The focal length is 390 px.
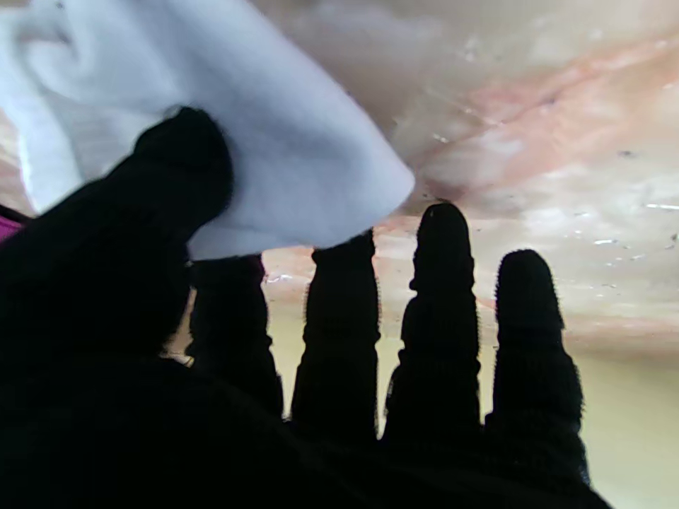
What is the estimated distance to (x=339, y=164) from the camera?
89 mm

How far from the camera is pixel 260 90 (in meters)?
0.080

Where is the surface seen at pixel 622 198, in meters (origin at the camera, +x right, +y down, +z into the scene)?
(0.072, -0.014, 0.100)

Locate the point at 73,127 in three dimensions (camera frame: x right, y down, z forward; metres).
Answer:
(-0.079, -0.038, 0.110)

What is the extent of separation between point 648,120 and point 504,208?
42 millimetres

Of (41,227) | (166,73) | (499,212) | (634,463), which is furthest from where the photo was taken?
(634,463)

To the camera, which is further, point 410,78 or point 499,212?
point 499,212

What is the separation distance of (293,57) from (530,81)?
44mm

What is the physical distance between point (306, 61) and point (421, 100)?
0.024 meters

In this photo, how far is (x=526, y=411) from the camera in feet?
0.339

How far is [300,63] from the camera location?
7.4 cm

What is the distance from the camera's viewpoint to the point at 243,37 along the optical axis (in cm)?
6.9

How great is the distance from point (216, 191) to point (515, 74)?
0.210 ft

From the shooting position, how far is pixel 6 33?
7.9cm

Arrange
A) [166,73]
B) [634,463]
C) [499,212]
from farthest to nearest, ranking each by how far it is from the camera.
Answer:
[634,463] > [499,212] > [166,73]

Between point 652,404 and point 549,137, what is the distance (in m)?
0.488

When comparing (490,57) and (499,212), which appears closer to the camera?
(490,57)

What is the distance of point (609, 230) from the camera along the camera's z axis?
0.116 metres

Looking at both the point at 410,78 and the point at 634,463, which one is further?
the point at 634,463

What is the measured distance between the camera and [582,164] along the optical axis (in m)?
0.090

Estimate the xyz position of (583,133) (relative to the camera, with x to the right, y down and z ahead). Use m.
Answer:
(0.050, -0.025, 0.081)

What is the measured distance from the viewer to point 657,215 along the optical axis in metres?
0.105

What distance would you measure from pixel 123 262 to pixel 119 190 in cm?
1.4
